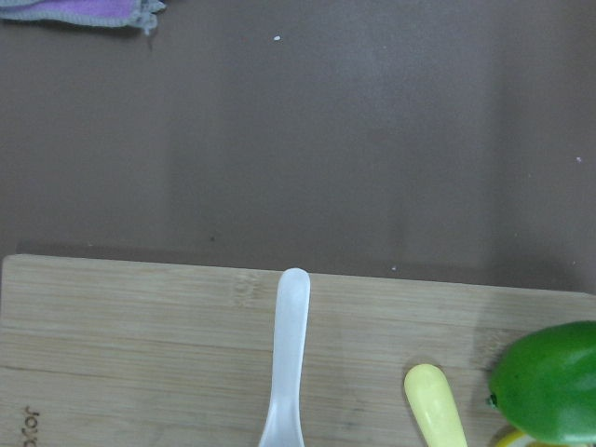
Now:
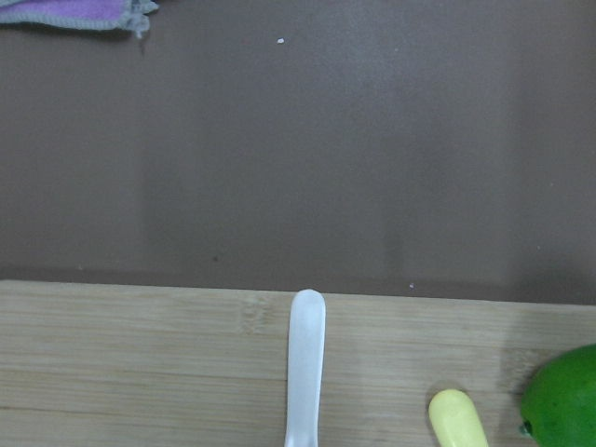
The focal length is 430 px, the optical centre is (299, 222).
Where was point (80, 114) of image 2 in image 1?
[93, 103]
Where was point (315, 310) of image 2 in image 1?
[300, 287]
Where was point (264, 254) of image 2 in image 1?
[258, 236]
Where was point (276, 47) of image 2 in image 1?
[272, 44]
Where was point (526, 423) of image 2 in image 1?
[492, 395]
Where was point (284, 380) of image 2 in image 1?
[270, 351]
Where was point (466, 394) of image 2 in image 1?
[439, 369]
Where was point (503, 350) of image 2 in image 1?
[476, 329]
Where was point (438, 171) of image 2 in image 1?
[421, 162]
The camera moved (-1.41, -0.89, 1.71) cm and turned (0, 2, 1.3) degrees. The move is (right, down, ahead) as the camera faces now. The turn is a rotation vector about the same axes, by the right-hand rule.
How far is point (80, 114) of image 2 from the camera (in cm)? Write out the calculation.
Match in image 1: (93, 103)
Lens distortion: small
Corrected for the turn = (93, 103) rotated by (0, -2, -1.3) degrees = (72, 106)
Disparity in x = 72 − 80 = -8 px, too small to triangulate
Depth by eye ≈ 23.8 cm
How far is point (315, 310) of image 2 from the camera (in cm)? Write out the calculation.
Match in image 1: (300, 287)
Lens distortion: small
Corrected for the turn = (300, 287) rotated by (0, -2, -1.3) degrees = (286, 287)
Disparity in x = 286 − 315 = -29 px
Pixels from centre = 286 − 299 = -13 px
Depth = (focal length × move right − pixels from centre × move ahead) ÷ disparity = (430 × (-1.41) − (-13) × 1.71) ÷ (-29) = (-606.3 − (-22.23)) ÷ (-29) = -584.07 ÷ (-29) = 20.1 cm
